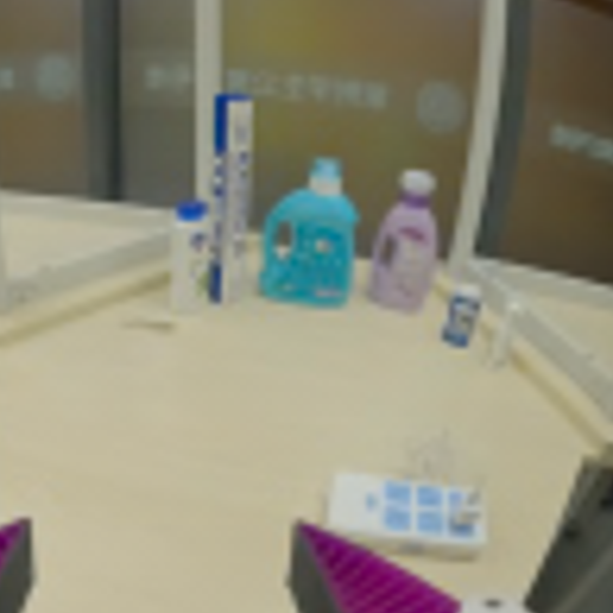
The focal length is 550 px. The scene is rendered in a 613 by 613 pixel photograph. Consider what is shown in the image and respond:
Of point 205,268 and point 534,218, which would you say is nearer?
point 205,268

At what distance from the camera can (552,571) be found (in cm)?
149.1

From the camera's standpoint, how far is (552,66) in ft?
3.847

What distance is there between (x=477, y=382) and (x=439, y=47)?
2.540 ft

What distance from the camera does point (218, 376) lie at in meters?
0.862

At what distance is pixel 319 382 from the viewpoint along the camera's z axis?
887 mm

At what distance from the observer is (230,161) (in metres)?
0.925

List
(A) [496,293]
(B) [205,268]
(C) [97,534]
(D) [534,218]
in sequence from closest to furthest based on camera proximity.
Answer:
(C) [97,534] < (B) [205,268] < (A) [496,293] < (D) [534,218]

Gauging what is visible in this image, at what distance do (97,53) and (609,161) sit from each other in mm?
1335

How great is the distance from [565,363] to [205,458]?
0.685m

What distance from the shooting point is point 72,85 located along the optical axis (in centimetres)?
129.2

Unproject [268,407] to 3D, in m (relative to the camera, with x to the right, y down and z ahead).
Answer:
(-0.053, 0.149, 0.812)

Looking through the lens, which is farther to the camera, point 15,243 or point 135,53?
point 135,53

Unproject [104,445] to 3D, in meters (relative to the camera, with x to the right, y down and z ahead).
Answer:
(-0.263, 0.187, 0.685)

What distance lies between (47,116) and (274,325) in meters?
0.905

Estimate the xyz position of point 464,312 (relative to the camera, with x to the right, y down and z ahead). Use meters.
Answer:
(0.300, 0.010, 1.009)

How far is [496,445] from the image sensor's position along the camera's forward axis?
80.0 centimetres

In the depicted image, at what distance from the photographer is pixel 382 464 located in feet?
2.415

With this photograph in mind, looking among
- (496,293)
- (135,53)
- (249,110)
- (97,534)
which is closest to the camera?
(97,534)

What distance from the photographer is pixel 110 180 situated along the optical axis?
1362 mm

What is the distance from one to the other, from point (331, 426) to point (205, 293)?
39.7 cm

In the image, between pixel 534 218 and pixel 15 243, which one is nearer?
pixel 15 243

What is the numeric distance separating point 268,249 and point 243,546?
2.013 feet
